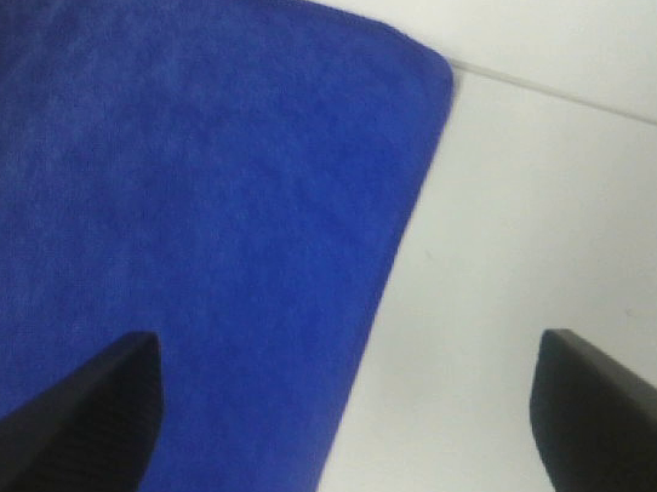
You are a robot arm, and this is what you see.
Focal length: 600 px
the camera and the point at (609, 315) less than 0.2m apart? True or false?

False.

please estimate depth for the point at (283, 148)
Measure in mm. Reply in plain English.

From where the picture was taken, the point at (283, 148) is about 276mm away.

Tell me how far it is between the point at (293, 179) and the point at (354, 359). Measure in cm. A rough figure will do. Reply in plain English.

Going straight from the point at (293, 179) to the point at (354, 359) covers 8cm.

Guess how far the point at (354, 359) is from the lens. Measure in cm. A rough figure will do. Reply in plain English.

The depth of the point at (354, 359) is 26cm.

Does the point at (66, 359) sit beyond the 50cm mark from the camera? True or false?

False.

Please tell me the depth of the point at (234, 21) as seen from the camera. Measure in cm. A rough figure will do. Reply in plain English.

Along the camera's viewing axis, the point at (234, 21) is 29cm out.

